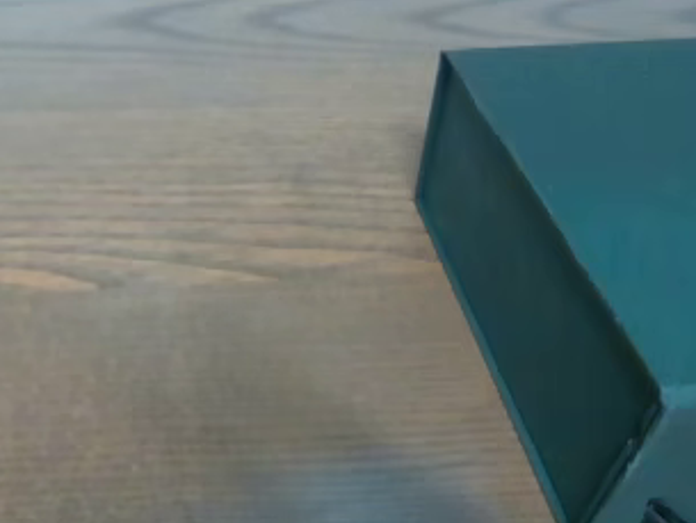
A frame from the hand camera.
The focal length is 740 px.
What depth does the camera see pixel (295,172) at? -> approximately 38.1 cm
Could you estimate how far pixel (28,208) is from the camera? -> approximately 34.3 cm
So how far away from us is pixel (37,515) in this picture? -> approximately 23.4 cm
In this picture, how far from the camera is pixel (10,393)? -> approximately 26.7 cm
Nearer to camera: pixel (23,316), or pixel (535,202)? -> pixel (535,202)
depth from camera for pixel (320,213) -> approximately 36.0 cm
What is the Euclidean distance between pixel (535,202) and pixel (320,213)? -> approximately 13.4 cm
